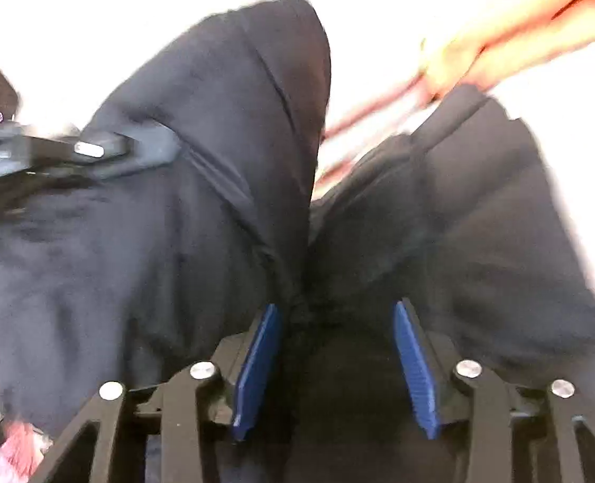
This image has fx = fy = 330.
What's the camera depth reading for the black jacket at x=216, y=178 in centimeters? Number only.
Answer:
13.3
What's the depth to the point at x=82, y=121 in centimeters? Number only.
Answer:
169.0
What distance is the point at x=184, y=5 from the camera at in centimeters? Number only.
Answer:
111.0
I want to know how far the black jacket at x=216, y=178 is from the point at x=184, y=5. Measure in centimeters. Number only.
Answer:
149.2
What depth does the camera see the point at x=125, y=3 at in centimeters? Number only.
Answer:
112.5
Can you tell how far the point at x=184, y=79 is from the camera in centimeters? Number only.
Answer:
13.2
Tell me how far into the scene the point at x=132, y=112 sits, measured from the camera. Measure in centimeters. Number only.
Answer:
12.6
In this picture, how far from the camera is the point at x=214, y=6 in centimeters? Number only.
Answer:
109.5
